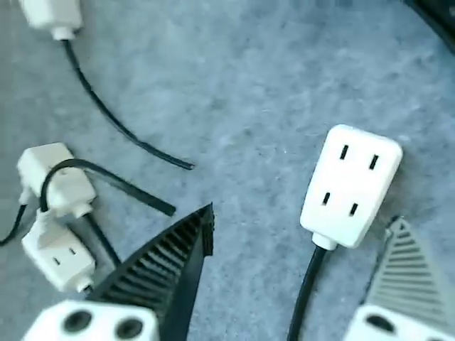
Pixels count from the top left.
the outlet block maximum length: 51 millimetres
